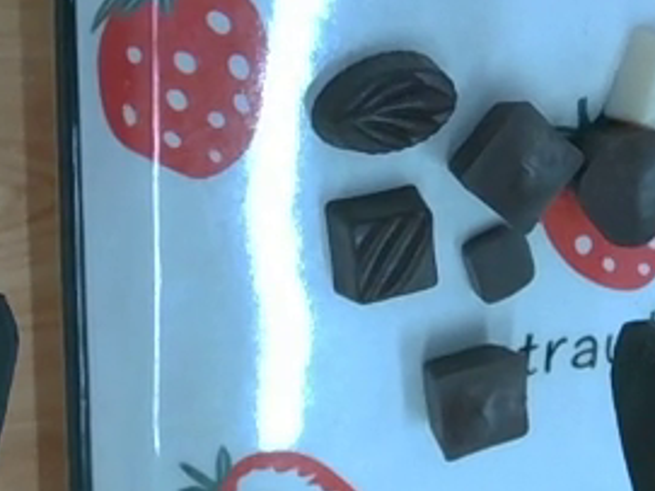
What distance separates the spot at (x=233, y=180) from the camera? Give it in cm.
26.6

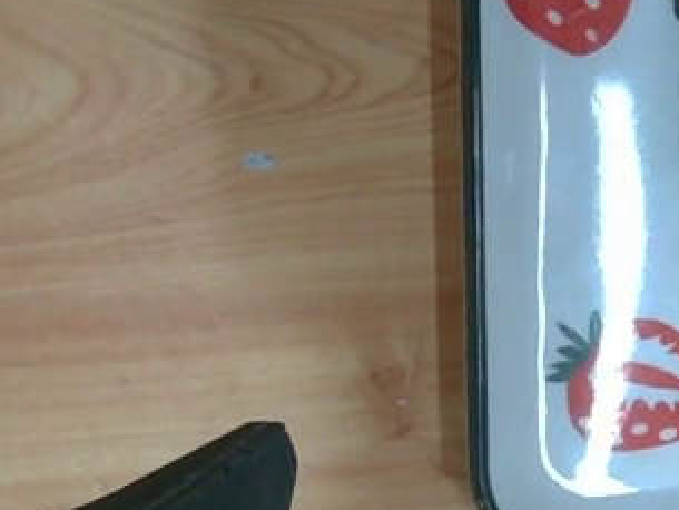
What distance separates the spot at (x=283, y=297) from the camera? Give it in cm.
29.4

